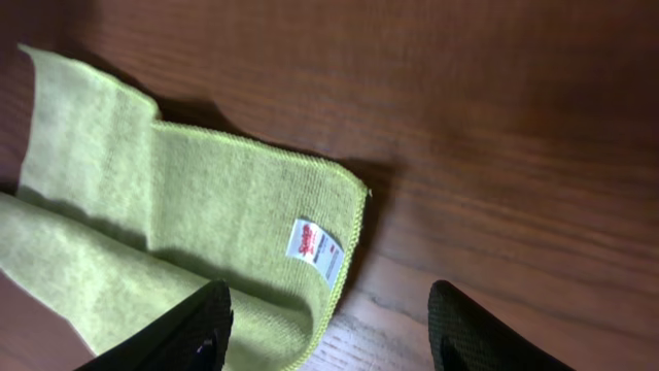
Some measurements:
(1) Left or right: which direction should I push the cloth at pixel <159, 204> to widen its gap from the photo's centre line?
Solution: Left.
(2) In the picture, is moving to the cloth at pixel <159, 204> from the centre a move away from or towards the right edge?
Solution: Away from.
